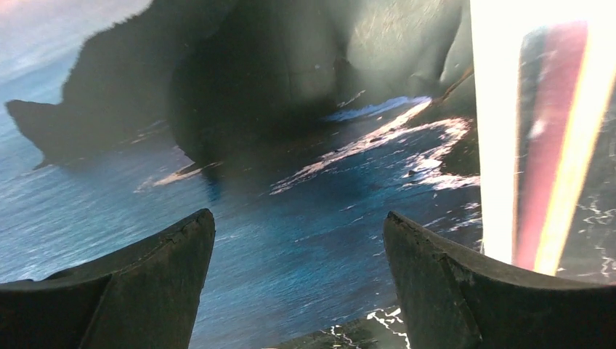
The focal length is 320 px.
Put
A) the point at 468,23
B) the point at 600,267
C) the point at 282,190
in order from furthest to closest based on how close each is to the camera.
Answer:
the point at 600,267 > the point at 282,190 > the point at 468,23

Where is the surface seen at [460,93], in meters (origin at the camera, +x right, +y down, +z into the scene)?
(0.069, -0.037, 0.136)

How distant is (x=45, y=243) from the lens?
6.18 inches

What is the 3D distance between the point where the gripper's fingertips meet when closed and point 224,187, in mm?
37

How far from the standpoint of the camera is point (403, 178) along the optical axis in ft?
0.525

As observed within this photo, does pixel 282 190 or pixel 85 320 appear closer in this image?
pixel 85 320

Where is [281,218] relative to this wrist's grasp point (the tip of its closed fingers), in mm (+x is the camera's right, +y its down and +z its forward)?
(-9, 4, 16)

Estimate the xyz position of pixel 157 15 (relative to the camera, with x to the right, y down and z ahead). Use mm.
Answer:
(-49, -54, 104)

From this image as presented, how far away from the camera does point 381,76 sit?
12.7cm

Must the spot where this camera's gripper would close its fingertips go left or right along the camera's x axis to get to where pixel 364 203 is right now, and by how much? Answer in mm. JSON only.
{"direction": "right", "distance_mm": 35}

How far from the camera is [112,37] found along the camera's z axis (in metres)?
0.107

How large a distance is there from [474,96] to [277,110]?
87 millimetres

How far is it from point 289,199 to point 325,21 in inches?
3.27

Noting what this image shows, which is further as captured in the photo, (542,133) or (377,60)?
(542,133)

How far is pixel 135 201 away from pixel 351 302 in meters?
0.157

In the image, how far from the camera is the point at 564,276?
0.806 feet

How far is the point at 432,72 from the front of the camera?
129 mm

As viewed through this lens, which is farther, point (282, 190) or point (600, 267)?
point (600, 267)

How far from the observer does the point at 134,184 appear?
14.2 cm

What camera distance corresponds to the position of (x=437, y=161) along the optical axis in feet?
0.513

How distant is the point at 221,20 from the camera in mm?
108

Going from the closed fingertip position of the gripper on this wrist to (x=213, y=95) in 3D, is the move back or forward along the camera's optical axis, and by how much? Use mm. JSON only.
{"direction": "back", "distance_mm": 27}

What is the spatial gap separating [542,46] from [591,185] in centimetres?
11.2

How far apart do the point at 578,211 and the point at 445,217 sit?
0.318 feet

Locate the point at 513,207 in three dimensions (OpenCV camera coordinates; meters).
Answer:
(0.125, 0.018, 0.184)

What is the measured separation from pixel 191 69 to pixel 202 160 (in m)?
0.040

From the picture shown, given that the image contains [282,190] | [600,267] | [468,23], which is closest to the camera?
[468,23]
